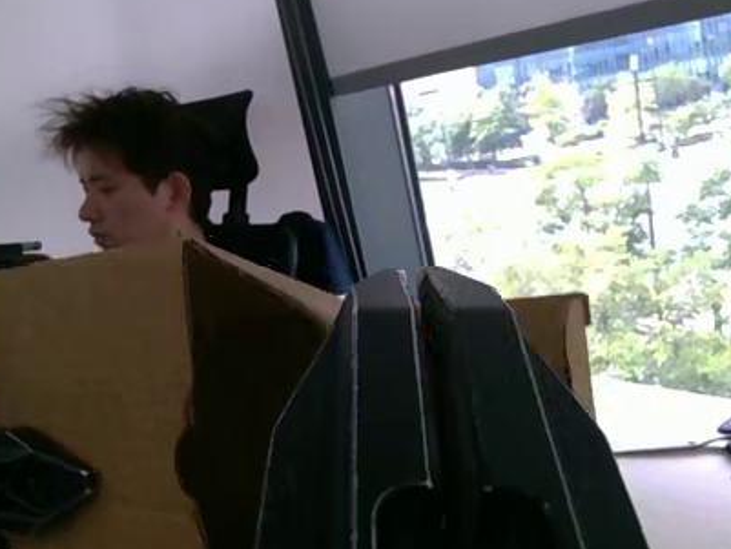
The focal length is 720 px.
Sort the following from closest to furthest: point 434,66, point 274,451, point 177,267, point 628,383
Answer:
point 274,451 → point 177,267 → point 628,383 → point 434,66

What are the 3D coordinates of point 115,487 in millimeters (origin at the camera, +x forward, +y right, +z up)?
(171, -60, -51)

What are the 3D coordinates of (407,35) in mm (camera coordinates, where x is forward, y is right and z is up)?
(914, 54, 308)

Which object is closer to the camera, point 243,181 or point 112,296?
point 112,296

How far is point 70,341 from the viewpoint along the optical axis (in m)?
0.175

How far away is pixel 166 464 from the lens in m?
0.156

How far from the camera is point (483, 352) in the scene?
2.90 inches

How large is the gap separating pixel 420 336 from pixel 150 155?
0.880 meters

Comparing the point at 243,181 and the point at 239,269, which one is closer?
the point at 239,269

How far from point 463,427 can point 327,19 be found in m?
0.980

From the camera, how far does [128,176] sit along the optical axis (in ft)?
2.949

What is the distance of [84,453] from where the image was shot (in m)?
0.178

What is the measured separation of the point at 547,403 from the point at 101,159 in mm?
911

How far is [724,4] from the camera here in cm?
69.9

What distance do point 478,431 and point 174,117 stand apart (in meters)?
0.907

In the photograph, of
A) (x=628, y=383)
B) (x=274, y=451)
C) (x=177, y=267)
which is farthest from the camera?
(x=628, y=383)

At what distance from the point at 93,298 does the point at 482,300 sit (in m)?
0.112

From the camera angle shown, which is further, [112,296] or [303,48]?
[303,48]

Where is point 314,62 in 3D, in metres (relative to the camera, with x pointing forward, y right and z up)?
(0.995, -0.072, 0.297)

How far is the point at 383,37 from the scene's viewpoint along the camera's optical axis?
933 millimetres

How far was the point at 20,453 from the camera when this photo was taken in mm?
187

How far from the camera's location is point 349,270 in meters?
1.046
